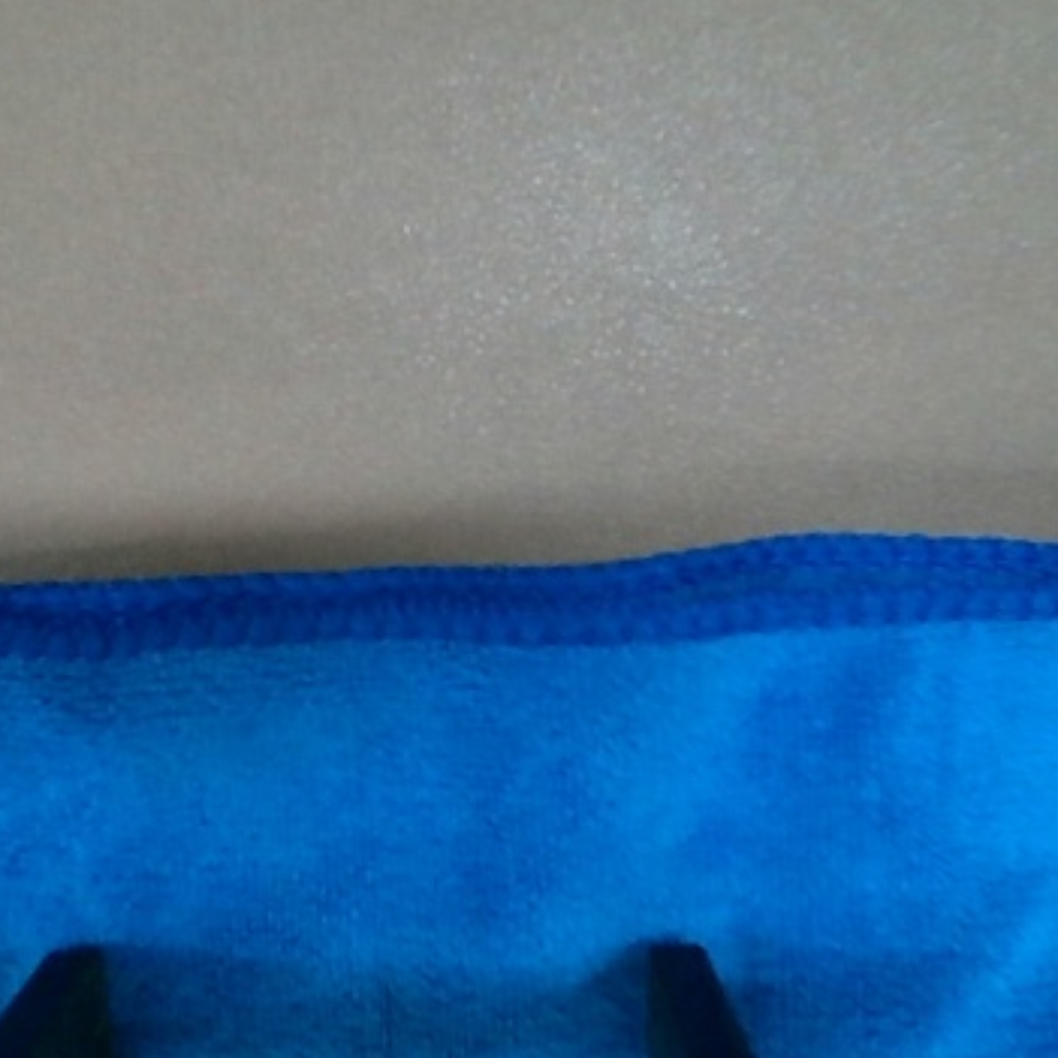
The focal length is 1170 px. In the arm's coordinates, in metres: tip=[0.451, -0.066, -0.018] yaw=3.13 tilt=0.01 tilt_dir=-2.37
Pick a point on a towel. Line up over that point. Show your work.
Towel: at (993, 818)
Going straight down, the gripper lands at: (377, 989)
Error right in the picture ≈ 0.076 m
Error up in the picture ≈ 0.030 m
Picture right, in the arm's axes = (cos(yaw), sin(yaw)) = (cos(3.13), sin(3.13)) = (-1.000, 0.012)
Picture up, in the arm's axes = (-sin(yaw), cos(yaw)) = (-0.012, -1.000)
Move = error right × picture right + error up × picture up = 0.076 × (-1.000, 0.012) + 0.030 × (-0.012, -1.000) = (-0.076, -0.029) m
Target = tip + move = (0.451, -0.066) + (-0.076, -0.029) = (0.375, -0.095) m
Distance to move = √((-0.076)² + (-0.029)²) = 0.081 m
Lined up to begin with (within 0.02 m)? 0.081 ≥ 0.02, so no
